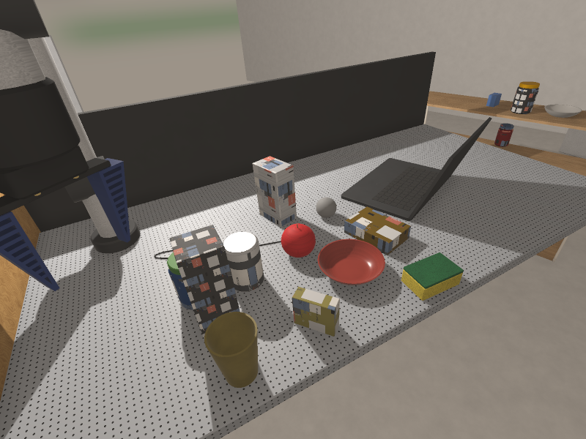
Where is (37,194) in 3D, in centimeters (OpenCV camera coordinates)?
(-21.3, -2.1, 26.6)

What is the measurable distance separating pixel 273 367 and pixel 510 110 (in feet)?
5.176

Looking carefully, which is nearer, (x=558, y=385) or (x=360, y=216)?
(x=360, y=216)

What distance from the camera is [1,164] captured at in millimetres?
237

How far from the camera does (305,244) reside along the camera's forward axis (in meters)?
0.712

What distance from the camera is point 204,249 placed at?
1.612 feet

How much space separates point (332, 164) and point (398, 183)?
27.0 cm

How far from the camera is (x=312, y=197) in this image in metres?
0.983

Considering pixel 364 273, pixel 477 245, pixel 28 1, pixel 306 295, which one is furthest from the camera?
pixel 477 245

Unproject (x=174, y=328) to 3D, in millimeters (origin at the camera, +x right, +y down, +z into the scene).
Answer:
(-226, 210, 610)

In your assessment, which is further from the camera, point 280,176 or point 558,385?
point 558,385

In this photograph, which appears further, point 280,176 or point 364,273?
point 280,176

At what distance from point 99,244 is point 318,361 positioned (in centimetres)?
61.3

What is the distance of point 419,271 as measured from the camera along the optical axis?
63.8cm

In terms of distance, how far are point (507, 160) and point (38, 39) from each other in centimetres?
133.3

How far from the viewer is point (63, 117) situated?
258 millimetres

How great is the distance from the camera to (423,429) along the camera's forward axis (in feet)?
3.231

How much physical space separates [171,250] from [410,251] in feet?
1.920

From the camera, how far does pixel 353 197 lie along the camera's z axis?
944 mm

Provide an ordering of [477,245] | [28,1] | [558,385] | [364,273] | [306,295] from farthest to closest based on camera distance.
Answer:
[558,385] > [477,245] > [364,273] > [306,295] > [28,1]

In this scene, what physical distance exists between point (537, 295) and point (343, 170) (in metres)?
1.040

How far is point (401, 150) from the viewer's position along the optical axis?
4.038 ft

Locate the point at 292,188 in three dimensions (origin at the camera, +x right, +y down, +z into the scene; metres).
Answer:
(-0.001, -0.081, 0.834)
